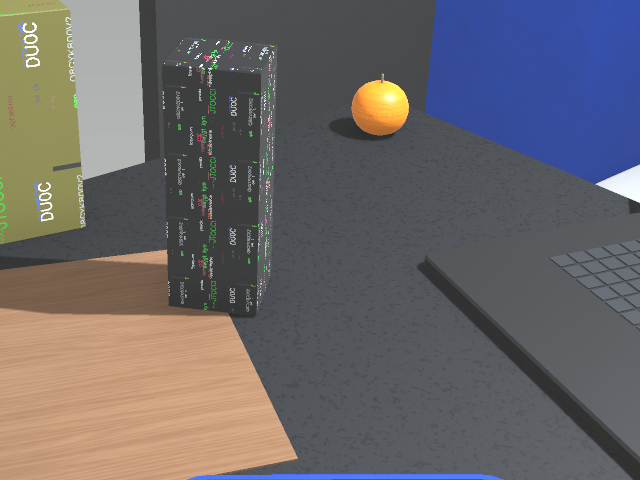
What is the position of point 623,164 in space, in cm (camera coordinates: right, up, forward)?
(80.3, 20.0, 270.2)

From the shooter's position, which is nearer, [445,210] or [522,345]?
[522,345]

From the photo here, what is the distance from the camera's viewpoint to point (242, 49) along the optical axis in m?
0.745

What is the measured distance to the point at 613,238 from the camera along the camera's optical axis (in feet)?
3.008

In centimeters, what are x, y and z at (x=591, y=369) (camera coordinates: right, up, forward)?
(19.6, -9.3, 73.7)

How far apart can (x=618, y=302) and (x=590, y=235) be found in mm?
115

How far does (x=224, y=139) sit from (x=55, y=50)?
0.637 ft

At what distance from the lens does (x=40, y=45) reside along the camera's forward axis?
81.9cm

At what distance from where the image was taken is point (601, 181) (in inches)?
104.86

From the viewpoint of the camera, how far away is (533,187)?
103.2cm

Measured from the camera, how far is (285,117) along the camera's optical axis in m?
2.250

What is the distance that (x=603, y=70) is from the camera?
244.9cm

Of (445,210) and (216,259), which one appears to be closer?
(216,259)

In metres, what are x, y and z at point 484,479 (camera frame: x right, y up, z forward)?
(0.095, -0.139, 0.593)

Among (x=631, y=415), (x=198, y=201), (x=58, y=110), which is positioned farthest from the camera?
(x=58, y=110)

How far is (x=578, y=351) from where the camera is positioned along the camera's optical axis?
756 millimetres

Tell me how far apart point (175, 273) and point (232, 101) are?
0.498ft

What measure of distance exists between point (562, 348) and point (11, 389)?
397 mm

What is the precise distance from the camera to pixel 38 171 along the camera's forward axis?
34.11 inches

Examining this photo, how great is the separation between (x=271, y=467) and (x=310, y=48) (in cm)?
167.0

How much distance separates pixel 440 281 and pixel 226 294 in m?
0.184

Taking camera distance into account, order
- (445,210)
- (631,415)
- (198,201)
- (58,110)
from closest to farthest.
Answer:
1. (631,415)
2. (198,201)
3. (58,110)
4. (445,210)

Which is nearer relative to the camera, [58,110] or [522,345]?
[522,345]
